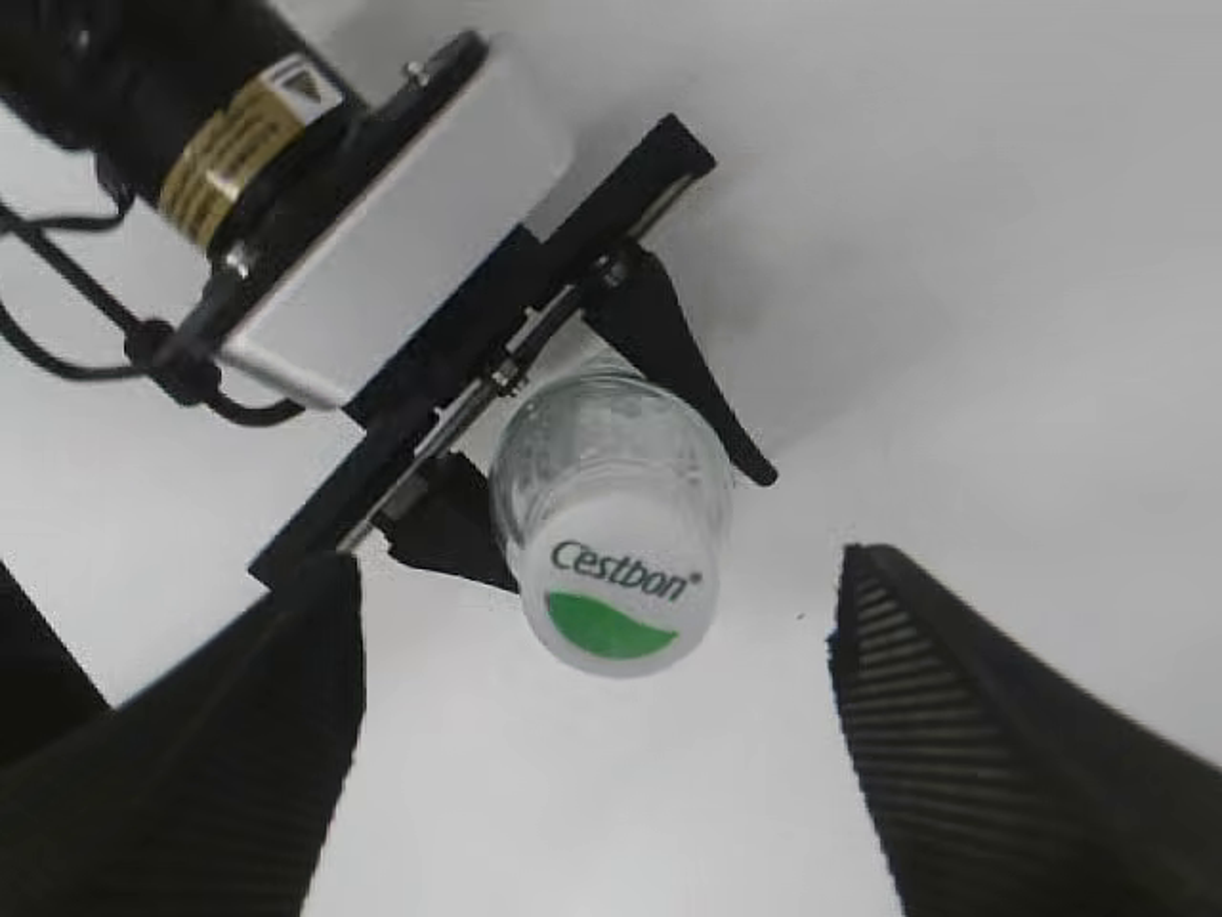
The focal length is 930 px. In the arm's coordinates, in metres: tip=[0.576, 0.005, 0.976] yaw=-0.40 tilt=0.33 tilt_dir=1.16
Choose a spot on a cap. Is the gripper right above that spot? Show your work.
Cap: pixel (625, 593)
Going straight down, the gripper lands at: (603, 575)
Gap right in the image ≈ 0.003 m
Gap up in the image ≈ -0.003 m
Image right, in the arm's axes = (cos(yaw), sin(yaw)) = (cos(-0.40), sin(-0.40)) = (0.921, -0.389)
Image up, in the arm's axes = (-sin(yaw), cos(yaw)) = (0.389, 0.921)
Move = gap right · image right + gap up · image up = 0.003 · (0.921, -0.389) + (-0.003) · (0.389, 0.921) = (0.002, -0.004) m
Goal = tip + move = (0.576, 0.005) + (0.002, -0.004) = (0.578, 0.001) m
Length of the move = √(0.002² + (-0.004)²) = 0.004 m
Lined up (within 0.02 m)? 0.004 < 0.02, so yes
